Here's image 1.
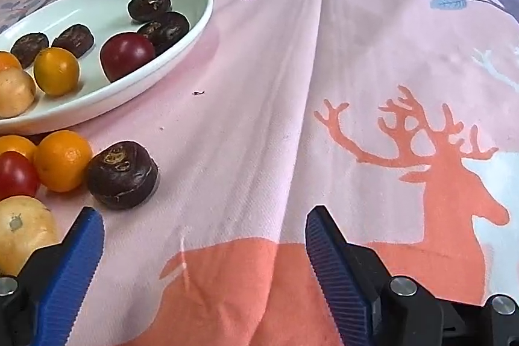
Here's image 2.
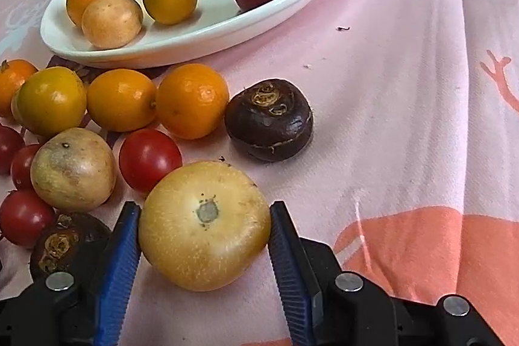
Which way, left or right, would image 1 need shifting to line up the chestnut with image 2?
right
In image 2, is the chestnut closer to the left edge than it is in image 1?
no
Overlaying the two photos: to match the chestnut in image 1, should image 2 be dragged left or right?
left
